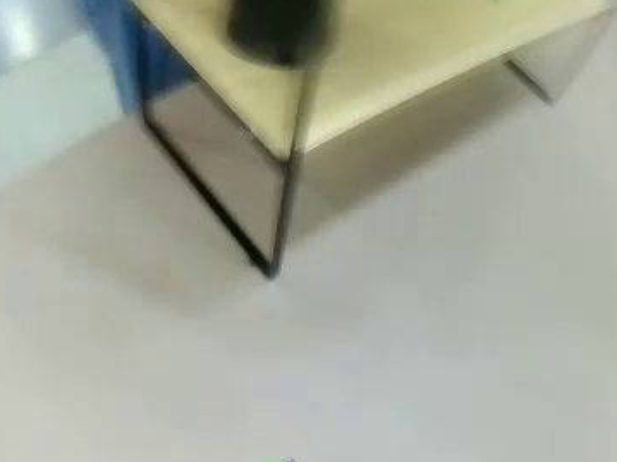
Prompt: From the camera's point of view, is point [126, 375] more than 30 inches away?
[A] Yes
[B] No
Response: B

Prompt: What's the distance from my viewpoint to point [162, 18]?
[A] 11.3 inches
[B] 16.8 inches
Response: B

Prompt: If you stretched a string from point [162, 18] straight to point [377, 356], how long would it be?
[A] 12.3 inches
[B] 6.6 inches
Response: A

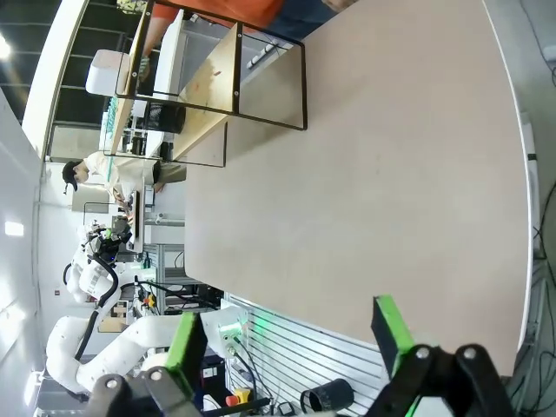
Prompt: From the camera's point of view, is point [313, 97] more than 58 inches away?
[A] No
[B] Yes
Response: A

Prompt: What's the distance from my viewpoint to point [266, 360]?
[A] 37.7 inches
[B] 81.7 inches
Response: A

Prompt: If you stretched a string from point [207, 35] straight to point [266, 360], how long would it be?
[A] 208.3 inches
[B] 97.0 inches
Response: B

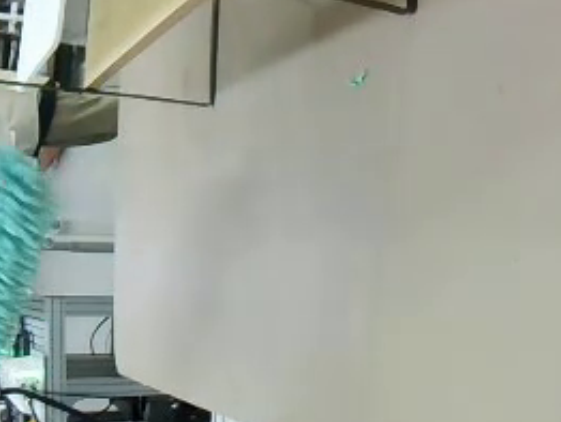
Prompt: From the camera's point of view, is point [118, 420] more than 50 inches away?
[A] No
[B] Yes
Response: B

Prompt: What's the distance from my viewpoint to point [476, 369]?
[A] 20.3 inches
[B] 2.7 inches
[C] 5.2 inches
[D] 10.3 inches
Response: A

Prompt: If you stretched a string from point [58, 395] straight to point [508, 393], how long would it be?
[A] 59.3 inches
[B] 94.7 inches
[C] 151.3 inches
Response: B

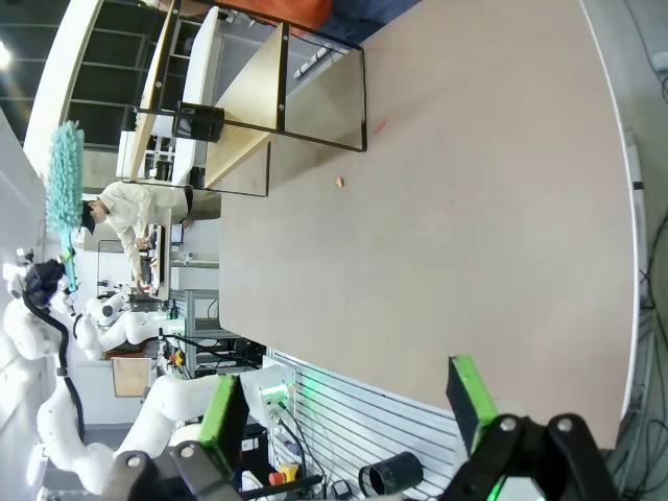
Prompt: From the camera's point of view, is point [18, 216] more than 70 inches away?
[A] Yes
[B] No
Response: A

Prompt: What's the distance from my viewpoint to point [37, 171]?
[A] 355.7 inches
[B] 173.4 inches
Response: B

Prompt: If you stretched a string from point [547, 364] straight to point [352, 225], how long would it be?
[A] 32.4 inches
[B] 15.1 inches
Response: B

